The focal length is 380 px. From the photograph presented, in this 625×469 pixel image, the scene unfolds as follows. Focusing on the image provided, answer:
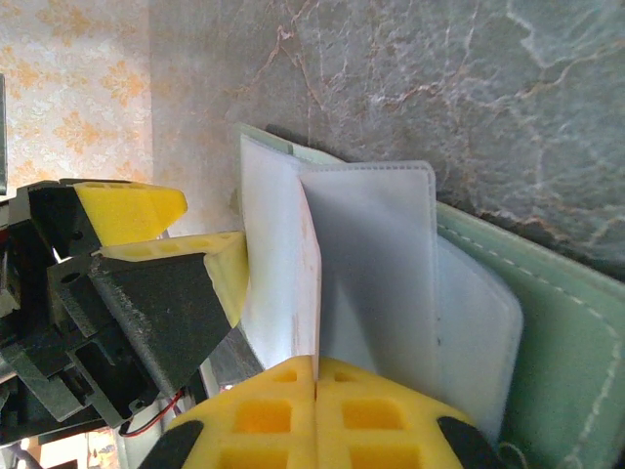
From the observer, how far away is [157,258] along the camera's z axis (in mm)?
134

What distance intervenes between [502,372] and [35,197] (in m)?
0.234

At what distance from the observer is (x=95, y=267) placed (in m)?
0.124

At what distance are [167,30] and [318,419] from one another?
39.4 cm

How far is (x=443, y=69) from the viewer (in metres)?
0.073

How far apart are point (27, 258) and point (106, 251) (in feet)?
0.207

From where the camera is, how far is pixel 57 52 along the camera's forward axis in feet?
1.589

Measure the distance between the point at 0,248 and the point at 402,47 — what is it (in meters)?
0.173

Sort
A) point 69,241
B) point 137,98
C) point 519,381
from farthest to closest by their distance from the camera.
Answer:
point 137,98, point 69,241, point 519,381

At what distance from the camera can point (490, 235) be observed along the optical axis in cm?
6.5

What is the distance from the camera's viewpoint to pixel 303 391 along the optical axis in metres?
0.074

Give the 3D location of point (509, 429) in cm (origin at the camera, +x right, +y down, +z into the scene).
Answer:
(3.4, 3.4, 6.6)

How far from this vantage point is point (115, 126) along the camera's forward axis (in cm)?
55.3

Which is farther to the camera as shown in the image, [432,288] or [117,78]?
[117,78]

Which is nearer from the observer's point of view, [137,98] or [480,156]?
[480,156]

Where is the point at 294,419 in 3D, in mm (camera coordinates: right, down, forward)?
(-4, 32, 65)

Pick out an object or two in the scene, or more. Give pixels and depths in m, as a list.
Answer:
- pale card (279, 265): 0.145 m

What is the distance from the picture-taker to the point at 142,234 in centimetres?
24.0
